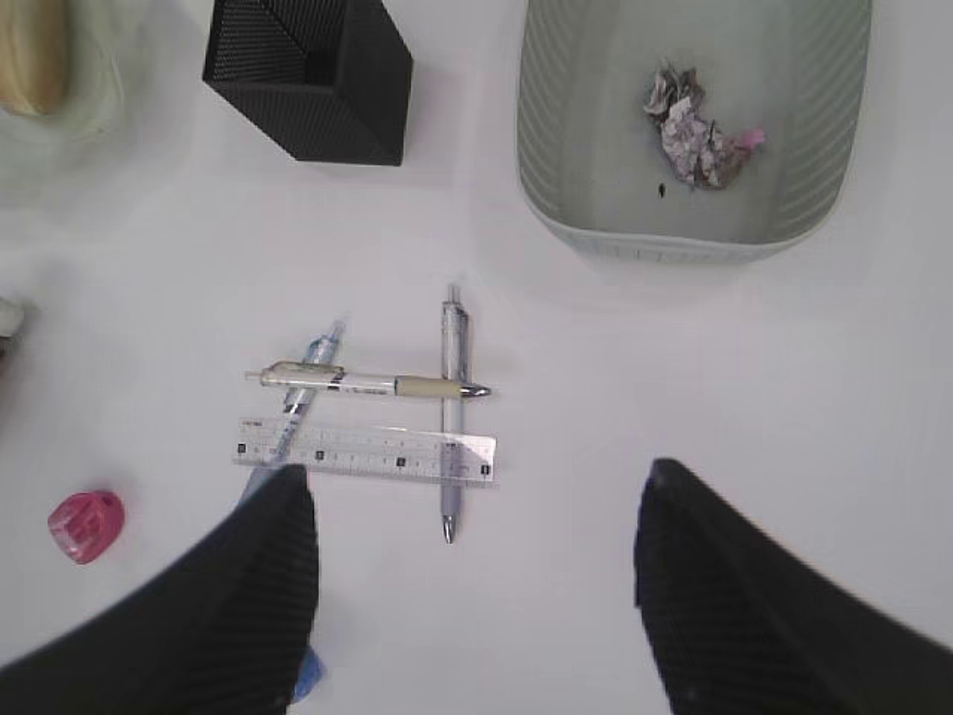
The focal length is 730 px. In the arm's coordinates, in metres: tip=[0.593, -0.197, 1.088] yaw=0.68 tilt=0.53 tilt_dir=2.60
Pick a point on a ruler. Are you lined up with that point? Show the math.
Ruler: pixel (435, 458)
Going straight down, the gripper lands at: (568, 408)
Error right in the image ≈ -0.077 m
Error up in the image ≈ -0.028 m
Image right, in the arm's axes = (cos(yaw), sin(yaw)) = (cos(0.68), sin(0.68)) = (0.778, 0.629)
Image up, in the arm's axes = (-sin(yaw), cos(yaw)) = (-0.629, 0.778)
Move = error right × image right + error up × image up = -0.077 × (0.778, 0.629) + (-0.028) × (-0.629, 0.778) = (-0.042, -0.070) m
Goal = tip + move = (0.593, -0.197) + (-0.042, -0.070) = (0.551, -0.267) m
Length of the move = √((-0.042)² + (-0.070)²) = 0.082 m
Lined up (within 0.02 m)? 0.082 ≥ 0.02, so no
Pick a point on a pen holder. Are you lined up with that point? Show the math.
Pen holder: pixel (316, 70)
Going straight down, the gripper lands at: (568, 408)
Error right in the image ≈ -0.156 m
Error up in the image ≈ 0.215 m
Image right, in the arm's axes = (cos(yaw), sin(yaw)) = (cos(0.68), sin(0.68)) = (0.778, 0.629)
Image up, in the arm's axes = (-sin(yaw), cos(yaw)) = (-0.629, 0.778)
Move = error right × image right + error up × image up = -0.156 × (0.778, 0.629) + 0.215 × (-0.629, 0.778) = (-0.257, 0.069) m
Goal = tip + move = (0.593, -0.197) + (-0.257, 0.069) = (0.336, -0.128) m
Length of the move = √((-0.257)² + 0.069²) = 0.266 m
Lined up (within 0.02 m)? 0.266 ≥ 0.02, so no
